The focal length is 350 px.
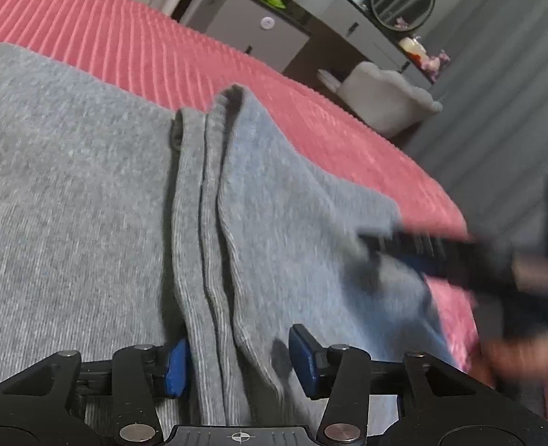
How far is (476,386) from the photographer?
0.071 m

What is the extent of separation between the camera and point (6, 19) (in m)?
0.206

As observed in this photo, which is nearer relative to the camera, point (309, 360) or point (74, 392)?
point (74, 392)

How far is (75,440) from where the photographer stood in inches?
1.92

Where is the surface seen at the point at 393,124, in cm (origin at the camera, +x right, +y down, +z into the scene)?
(59.0, -48.7, 159.8)

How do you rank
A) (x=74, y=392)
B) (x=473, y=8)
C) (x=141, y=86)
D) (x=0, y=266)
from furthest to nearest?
(x=473, y=8), (x=141, y=86), (x=0, y=266), (x=74, y=392)

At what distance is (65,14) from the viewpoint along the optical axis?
0.268m

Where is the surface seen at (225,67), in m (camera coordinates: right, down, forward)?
(-0.056, -0.192, 0.397)

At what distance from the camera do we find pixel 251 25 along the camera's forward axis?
51.73 inches

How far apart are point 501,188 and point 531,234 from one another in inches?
10.65

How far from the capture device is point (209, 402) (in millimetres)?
109

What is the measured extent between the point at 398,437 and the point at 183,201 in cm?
13.4

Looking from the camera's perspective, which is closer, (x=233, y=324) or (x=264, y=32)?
(x=233, y=324)

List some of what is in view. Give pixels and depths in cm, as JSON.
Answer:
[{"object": "pink ribbed bedspread", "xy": [108, 29], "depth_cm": 29.5}, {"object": "dresser", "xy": [285, 34], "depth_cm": 138.3}, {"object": "pale chair", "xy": [382, 94], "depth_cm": 147.5}]

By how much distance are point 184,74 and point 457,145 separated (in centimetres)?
173.1

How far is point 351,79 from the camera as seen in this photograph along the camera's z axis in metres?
1.512

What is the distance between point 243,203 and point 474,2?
252.2 centimetres

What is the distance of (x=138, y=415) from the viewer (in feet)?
0.205
